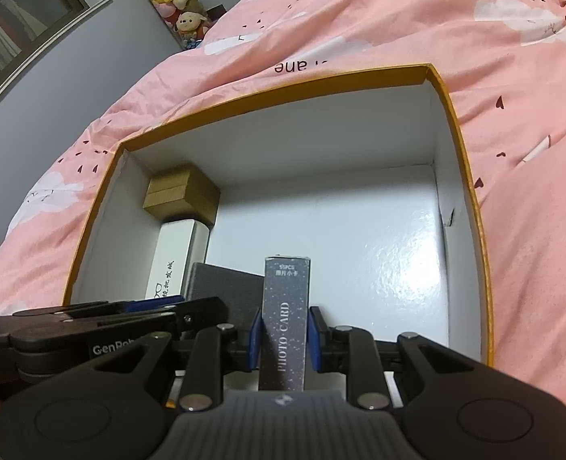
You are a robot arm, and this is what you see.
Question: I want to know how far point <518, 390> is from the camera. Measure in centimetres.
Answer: 4.6 centimetres.

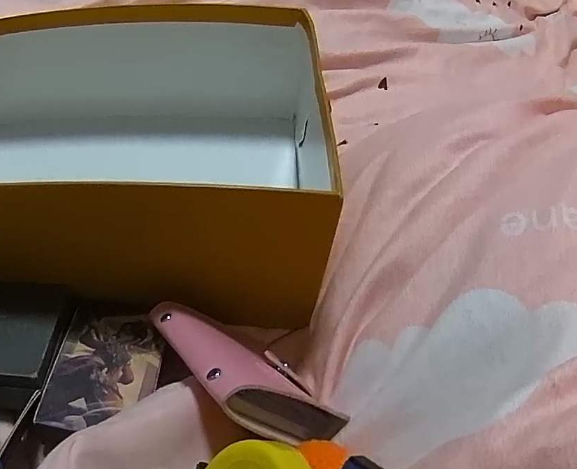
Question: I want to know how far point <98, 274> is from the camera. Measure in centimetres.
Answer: 28.0 centimetres.

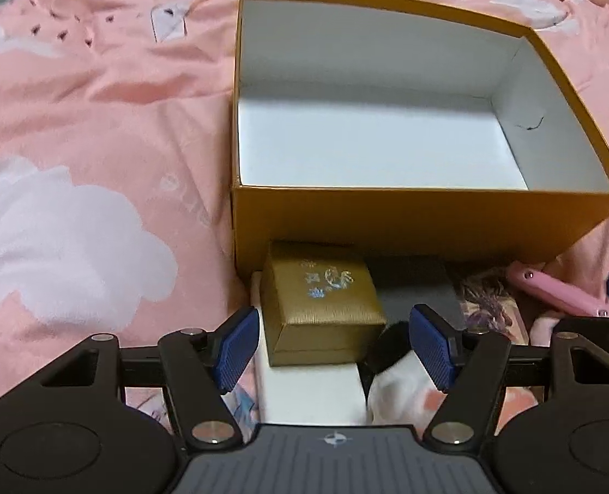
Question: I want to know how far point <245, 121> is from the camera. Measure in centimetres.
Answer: 35.9 centimetres.

